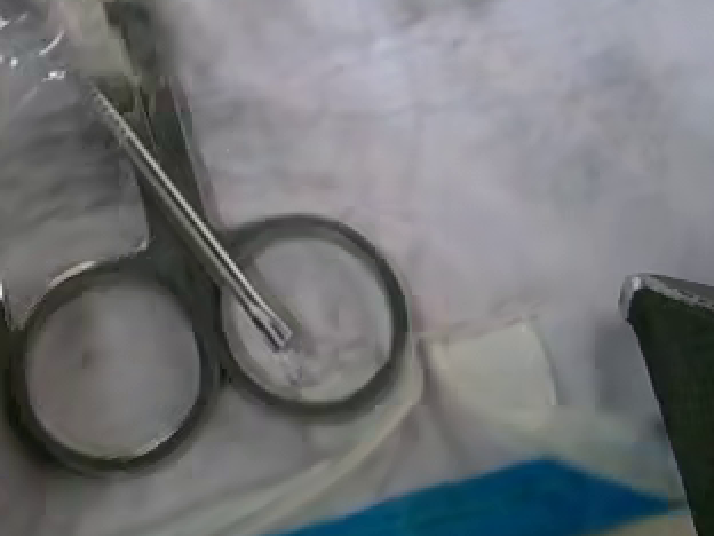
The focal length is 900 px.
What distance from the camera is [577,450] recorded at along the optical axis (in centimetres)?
10.1

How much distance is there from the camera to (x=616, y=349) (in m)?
0.108

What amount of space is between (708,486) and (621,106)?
0.055m

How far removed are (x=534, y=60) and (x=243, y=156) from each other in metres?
0.043

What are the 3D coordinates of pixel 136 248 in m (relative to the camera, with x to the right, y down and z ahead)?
(-0.027, -0.002, 0.110)

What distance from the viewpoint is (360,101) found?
0.123 metres

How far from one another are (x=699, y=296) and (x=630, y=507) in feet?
0.075

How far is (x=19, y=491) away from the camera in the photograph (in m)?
0.092

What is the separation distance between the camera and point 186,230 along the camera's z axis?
111 millimetres

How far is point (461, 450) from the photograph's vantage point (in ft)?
0.329

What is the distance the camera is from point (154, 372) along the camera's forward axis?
0.101 m

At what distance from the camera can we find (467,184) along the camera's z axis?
0.118 meters

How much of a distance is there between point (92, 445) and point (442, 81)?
0.068 metres

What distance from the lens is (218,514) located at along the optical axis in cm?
9.3

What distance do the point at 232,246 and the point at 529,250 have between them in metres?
0.036

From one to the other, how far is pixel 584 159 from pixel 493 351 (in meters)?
0.031

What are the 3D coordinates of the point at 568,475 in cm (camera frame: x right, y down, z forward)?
(2.2, 2.2, 9.9)

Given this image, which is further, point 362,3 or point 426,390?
point 362,3

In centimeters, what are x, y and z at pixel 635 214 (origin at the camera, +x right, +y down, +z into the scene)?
(3.4, -0.7, 11.7)

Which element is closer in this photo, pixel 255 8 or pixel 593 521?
pixel 593 521
